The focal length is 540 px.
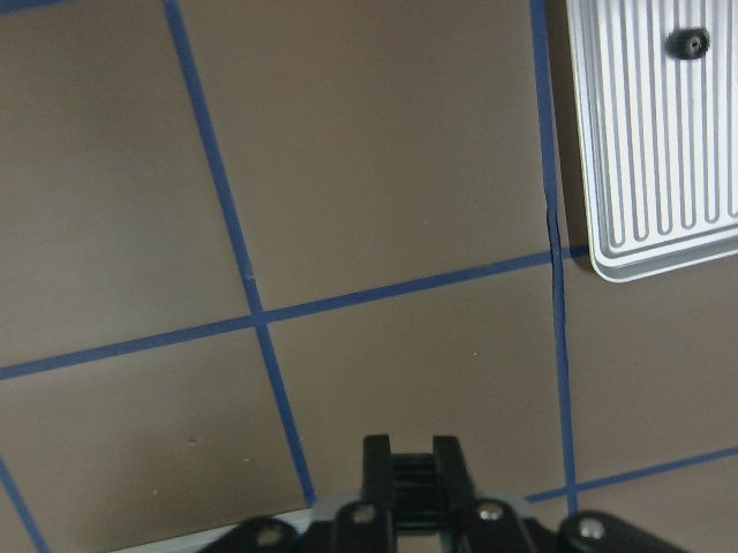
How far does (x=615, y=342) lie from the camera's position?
459 mm

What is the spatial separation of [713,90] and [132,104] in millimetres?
416

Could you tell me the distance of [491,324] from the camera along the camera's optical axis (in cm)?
44.1

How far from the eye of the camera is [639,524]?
531 mm

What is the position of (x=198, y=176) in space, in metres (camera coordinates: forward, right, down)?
(0.379, -0.122, -0.071)

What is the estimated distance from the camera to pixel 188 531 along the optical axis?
47.8 centimetres

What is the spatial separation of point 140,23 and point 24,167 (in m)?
0.127

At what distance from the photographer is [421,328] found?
0.436m

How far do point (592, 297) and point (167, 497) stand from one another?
1.309ft

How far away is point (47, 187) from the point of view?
1.219 ft

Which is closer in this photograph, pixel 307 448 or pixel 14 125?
pixel 14 125

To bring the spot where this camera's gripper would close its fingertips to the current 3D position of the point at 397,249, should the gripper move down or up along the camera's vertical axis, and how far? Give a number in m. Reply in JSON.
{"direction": "up", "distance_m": 0.079}

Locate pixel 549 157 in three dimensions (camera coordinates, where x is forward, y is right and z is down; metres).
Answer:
(0.401, 0.133, -0.089)

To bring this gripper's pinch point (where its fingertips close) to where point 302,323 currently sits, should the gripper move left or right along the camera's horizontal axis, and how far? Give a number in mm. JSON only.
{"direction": "left", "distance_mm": 66}

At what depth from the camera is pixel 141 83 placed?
35.6 cm

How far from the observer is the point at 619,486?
0.513 m

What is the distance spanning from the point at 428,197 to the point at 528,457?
10.32 inches

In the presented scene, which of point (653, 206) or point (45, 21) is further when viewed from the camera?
point (653, 206)

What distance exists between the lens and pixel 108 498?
1.506 ft

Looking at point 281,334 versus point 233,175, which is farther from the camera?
point 281,334

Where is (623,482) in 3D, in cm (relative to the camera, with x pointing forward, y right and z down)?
(51.1, 24.1, 19.7)

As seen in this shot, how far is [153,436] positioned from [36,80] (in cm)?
28.0

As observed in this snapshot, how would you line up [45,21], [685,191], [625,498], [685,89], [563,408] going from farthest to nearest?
[625,498]
[563,408]
[685,191]
[685,89]
[45,21]

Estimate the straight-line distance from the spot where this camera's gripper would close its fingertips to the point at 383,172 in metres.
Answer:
0.268

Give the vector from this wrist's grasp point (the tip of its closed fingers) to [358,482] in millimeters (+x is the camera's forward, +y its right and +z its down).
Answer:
(319, -24, 126)

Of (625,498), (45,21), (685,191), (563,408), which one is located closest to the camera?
(45,21)

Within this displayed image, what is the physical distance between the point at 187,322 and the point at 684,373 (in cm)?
42.9
